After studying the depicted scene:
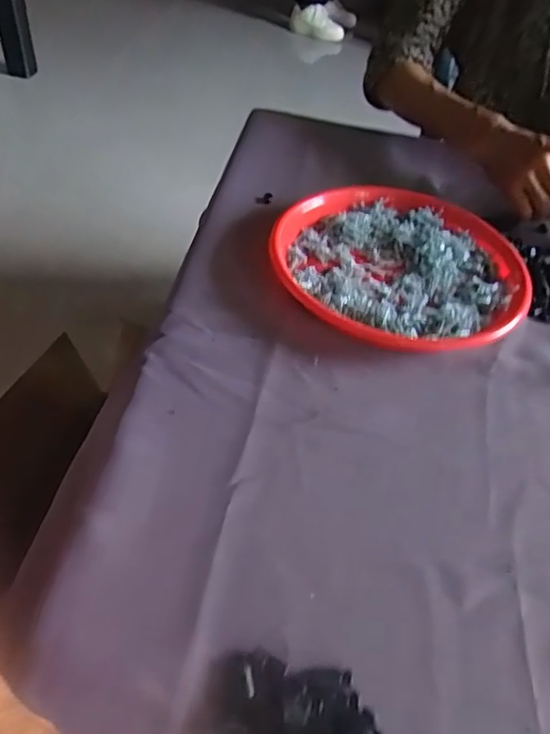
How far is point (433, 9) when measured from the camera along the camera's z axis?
67.3 centimetres

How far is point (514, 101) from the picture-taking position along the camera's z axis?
2.355ft

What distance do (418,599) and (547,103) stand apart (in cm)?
62.3

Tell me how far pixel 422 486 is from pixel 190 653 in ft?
0.595

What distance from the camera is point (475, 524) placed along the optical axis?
362 millimetres

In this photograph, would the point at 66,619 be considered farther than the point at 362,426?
No

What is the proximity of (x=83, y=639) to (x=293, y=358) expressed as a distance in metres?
0.248

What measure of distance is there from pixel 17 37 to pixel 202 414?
1941 millimetres

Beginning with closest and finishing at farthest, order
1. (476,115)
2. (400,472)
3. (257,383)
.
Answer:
(400,472) < (257,383) < (476,115)

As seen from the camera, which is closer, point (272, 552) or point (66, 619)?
point (66, 619)

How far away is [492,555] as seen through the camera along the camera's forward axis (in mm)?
348

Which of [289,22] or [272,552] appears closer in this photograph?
[272,552]

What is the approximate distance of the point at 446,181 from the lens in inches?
25.62

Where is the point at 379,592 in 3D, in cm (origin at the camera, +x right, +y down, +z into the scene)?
(6.2, 13.4, 32.8)

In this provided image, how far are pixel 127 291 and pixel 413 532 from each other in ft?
3.319

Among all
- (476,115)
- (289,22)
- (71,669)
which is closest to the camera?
(71,669)

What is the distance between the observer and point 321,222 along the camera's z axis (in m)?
0.568

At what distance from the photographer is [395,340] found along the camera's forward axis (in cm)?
44.6

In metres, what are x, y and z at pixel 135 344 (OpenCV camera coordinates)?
(-0.190, -0.031, 0.747)

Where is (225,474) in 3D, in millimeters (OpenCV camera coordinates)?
(-33, 72, 369)

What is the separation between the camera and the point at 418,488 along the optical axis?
1.224 feet

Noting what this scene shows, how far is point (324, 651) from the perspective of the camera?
0.304 m

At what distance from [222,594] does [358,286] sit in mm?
290
